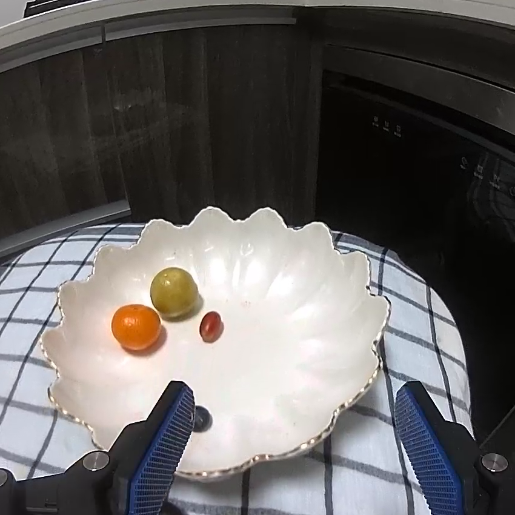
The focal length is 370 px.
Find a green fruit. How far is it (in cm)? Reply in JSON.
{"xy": [172, 288], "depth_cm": 33.5}
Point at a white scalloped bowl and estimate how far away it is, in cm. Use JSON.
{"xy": [294, 356], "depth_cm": 32.6}
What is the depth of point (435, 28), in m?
0.39
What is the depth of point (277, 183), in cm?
80.9
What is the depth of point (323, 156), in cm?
73.8
